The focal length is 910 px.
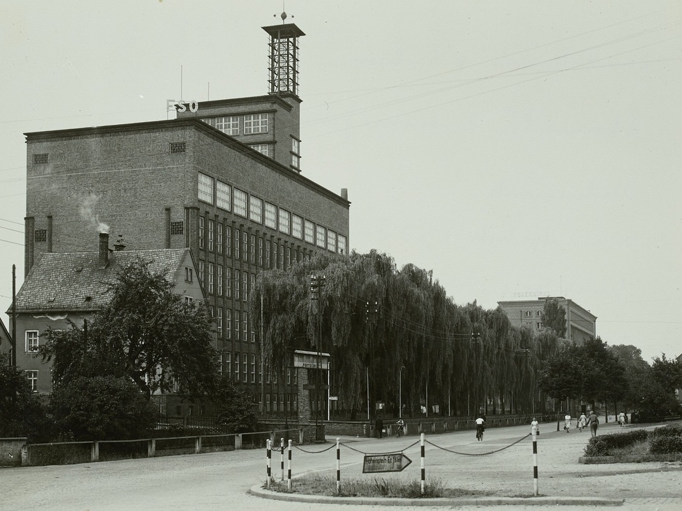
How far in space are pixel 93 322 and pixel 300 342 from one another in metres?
14.1

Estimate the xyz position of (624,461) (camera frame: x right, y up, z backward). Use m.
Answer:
(7.58, -5.52, -24.48)

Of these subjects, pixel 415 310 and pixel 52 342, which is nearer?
pixel 52 342

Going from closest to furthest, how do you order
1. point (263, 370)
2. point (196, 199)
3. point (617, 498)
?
point (617, 498)
point (263, 370)
point (196, 199)

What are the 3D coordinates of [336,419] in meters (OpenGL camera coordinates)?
(-0.26, -10.42, -57.91)

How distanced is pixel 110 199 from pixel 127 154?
3.86m

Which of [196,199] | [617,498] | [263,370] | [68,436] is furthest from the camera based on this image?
[196,199]

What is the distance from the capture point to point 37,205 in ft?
240

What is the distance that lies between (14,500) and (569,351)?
6099cm

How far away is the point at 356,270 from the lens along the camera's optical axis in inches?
2192

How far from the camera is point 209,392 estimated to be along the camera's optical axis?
45.6 m

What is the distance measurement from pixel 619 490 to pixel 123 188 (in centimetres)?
5970

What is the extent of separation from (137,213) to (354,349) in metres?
24.6

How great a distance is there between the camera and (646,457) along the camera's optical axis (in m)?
24.2

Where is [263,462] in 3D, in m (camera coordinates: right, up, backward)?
(-2.67, -7.19, -31.68)

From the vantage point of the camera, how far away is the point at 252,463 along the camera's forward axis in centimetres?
3114

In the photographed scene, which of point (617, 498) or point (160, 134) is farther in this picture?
point (160, 134)

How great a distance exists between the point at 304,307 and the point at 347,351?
364cm

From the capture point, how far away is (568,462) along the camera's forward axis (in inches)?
1066

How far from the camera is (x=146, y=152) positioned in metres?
71.9

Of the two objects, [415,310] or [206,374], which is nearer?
[206,374]

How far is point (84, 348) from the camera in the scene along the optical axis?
42.9 meters

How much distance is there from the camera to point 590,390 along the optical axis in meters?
72.1
